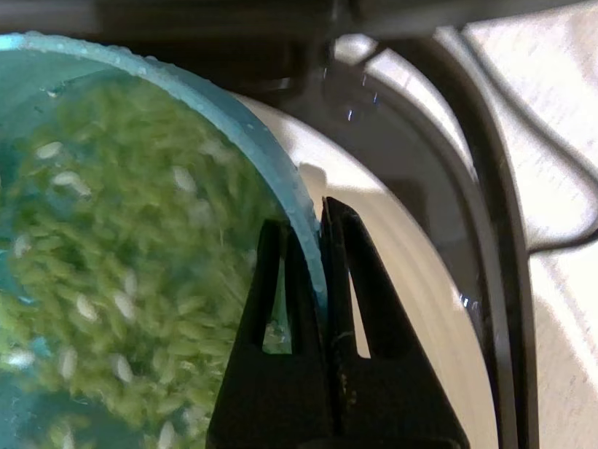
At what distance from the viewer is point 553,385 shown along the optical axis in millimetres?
300

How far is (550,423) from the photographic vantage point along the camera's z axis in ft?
0.97

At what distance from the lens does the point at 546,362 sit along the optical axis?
0.985ft

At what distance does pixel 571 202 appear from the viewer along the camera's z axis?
318 millimetres

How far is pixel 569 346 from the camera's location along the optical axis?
0.994ft

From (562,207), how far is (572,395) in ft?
0.39

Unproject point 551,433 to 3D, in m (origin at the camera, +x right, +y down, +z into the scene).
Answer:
(0.154, 0.128, 0.294)

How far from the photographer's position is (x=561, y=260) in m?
0.31

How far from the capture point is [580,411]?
0.30 meters

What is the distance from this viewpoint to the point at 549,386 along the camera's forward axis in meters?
0.30

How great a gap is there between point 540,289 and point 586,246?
4.4 cm

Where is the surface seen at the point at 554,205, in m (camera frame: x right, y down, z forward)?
(0.166, -0.013, 0.317)

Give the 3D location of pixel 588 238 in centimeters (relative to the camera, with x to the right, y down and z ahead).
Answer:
(18.7, 0.9, 31.5)

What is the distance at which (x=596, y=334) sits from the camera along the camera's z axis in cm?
30.6
